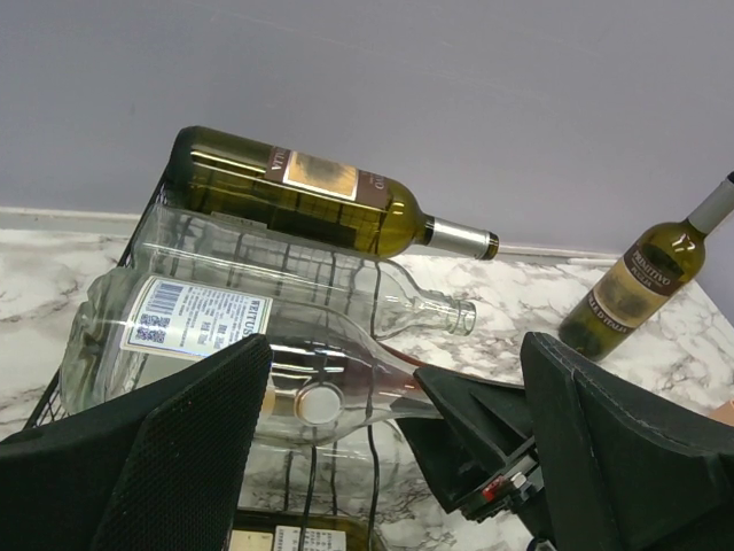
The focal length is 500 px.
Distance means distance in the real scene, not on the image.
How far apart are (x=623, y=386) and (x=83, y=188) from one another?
569 millimetres

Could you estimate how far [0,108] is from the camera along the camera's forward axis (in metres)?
0.464

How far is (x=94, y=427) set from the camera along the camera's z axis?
0.265 ft

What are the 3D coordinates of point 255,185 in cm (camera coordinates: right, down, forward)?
(-8.8, -7.2, 41.0)

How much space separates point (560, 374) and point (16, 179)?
0.567 metres

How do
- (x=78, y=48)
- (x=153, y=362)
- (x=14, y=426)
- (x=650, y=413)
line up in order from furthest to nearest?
(x=78, y=48) → (x=14, y=426) → (x=153, y=362) → (x=650, y=413)

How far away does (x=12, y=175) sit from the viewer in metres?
0.511

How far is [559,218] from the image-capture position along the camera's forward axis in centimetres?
74.0

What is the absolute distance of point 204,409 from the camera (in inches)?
4.09

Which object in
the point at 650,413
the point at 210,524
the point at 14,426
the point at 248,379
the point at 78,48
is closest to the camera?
the point at 650,413

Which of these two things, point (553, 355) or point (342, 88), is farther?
point (342, 88)

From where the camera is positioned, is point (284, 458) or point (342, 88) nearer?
point (284, 458)

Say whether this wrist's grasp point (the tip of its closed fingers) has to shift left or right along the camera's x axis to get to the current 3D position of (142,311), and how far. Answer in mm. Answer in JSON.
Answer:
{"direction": "left", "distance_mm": 123}

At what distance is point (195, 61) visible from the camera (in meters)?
0.463

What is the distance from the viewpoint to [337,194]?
0.417 m

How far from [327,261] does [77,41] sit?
0.894ft

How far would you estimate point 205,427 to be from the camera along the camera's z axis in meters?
0.105

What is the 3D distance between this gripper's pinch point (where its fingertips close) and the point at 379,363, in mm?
180

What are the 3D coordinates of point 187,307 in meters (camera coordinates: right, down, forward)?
(-0.095, 0.017, 0.277)

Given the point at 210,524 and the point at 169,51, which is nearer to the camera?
the point at 210,524

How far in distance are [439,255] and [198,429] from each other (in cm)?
60.6

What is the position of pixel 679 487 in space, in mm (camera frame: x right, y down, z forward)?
(42, 29, 62)

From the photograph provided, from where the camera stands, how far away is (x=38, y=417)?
39.9cm

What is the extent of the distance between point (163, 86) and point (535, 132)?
16.30 inches

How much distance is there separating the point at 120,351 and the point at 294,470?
219 mm

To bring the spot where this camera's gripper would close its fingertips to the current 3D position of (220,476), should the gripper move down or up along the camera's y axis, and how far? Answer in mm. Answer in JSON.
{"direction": "down", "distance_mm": 24}

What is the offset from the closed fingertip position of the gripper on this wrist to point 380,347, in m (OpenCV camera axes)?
(0.001, 0.028, 0.190)
